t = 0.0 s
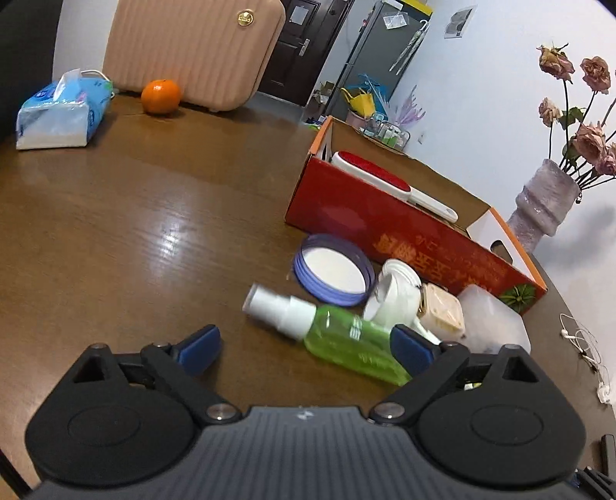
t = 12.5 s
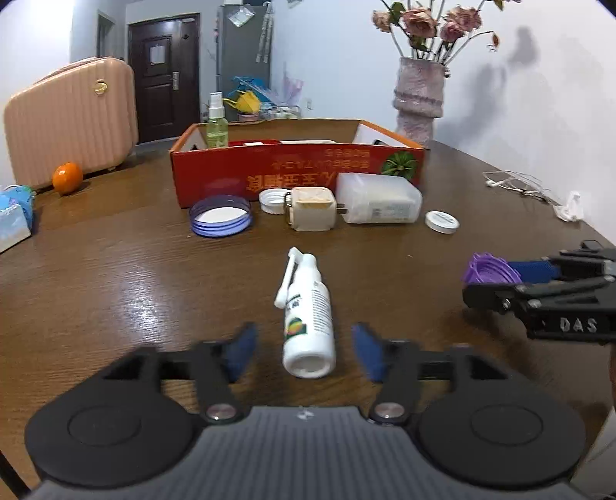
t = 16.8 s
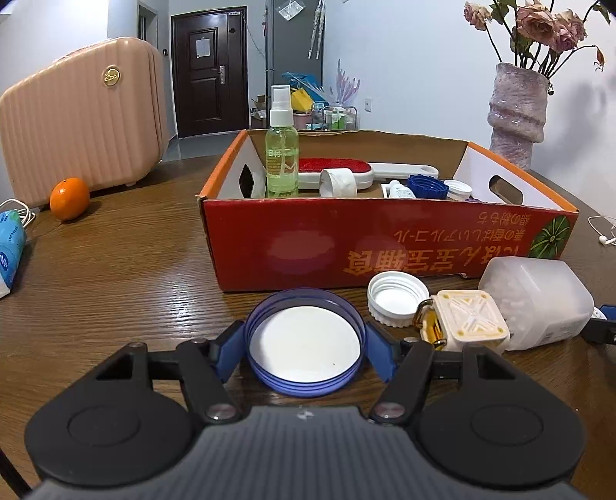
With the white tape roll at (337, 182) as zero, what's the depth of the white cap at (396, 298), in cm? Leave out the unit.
-9

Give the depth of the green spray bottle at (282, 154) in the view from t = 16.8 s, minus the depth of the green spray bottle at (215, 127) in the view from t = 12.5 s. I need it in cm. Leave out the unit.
-12

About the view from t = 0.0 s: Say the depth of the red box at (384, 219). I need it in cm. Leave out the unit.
24

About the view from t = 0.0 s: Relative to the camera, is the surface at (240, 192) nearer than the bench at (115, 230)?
No.

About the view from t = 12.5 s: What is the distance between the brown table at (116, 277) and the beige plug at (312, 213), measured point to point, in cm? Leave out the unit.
19

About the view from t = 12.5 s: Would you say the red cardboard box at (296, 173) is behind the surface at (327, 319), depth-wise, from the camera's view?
Yes.

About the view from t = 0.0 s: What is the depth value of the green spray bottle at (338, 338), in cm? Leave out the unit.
16

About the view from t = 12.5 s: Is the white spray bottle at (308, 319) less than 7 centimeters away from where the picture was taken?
No.

